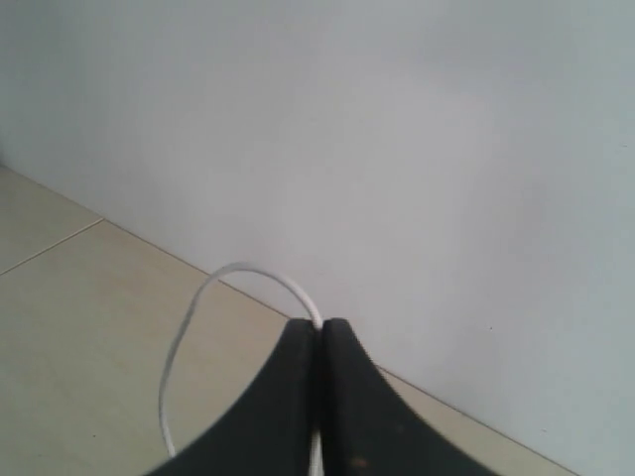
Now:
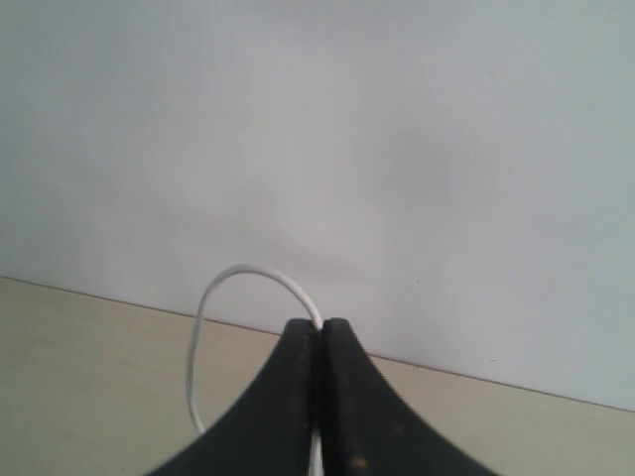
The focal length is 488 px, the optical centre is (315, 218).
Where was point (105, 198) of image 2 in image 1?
[227, 174]
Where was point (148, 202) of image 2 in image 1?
[263, 187]
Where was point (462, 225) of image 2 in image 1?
[557, 285]
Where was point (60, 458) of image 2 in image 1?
[119, 389]
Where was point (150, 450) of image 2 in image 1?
[198, 408]
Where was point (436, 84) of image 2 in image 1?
[571, 144]
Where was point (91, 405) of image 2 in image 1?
[157, 352]
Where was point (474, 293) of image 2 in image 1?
[548, 356]
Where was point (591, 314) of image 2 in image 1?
out of view
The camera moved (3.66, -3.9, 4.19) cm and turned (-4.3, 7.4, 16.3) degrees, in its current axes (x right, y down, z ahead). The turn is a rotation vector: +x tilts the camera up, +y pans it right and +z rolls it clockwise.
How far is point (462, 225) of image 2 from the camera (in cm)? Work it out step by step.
In image 1: (557, 285)
Lens distortion: small
With the camera's turn undone = (557, 285) rotated by (4.3, -7.4, -16.3) degrees = (486, 188)
Disparity in y = 188 - 225 = -37 px
Pixels from centre = 188 - 218 = -30 px
Depth = (focal length * move down - pixels from centre * move ahead) / disparity = (488 * (-3.9) - (-30) * 4.19) / (-37) = (-1903.2 - (-125.7)) / (-37) = -1777.5 / (-37) = 48.0 cm
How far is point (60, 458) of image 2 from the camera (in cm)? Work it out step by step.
In image 1: (119, 389)
Lens distortion: small
With the camera's turn undone = (119, 389) rotated by (4.3, -7.4, -16.3) degrees = (103, 415)
Disparity in x = 103 - 60 = 43 px
Pixels from centre = 103 - 315 = -212 px
Depth = (focal length * move right - pixels from centre * move ahead) / disparity = (488 * 3.66 - (-212) * 4.19) / 43 = (1786.08 - (-888.28)) / 43 = 2674.36 / 43 = 62.2 cm
